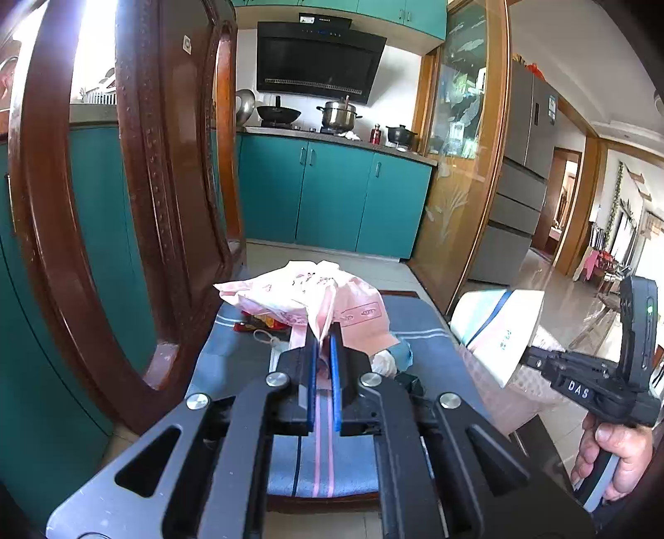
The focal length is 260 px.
depth of the point at (292,112)
Reply in plain English. The range from the camera to the point at (292,112) is 5.3 feet.
How do the point at (301,112) and the point at (343,353) compare, which is closer to the camera? Reply in plain English. Of the two, the point at (301,112) and the point at (343,353), the one nearest the camera is the point at (343,353).
What is the depth value of the point at (165,185)? Reply in plain English. From where the picture was taken, the point at (165,185) is about 0.8 feet away.
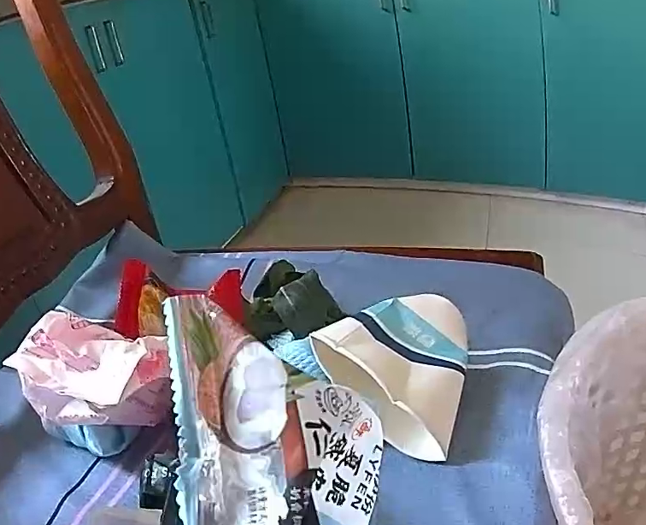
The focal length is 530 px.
depth of the point at (467,175)
Reply in plain English. The range from the camera to the point at (467,175) is 5.0 feet.
How do the point at (270,62) and the point at (523,470) compare, which is closer to the camera? Reply in plain English. Of the two, the point at (270,62) and the point at (523,470), the one nearest the camera is the point at (523,470).
What is the depth value of the point at (303,368)? Reply in plain English. From where the picture was taken, the point at (303,368) is about 0.9 feet away.
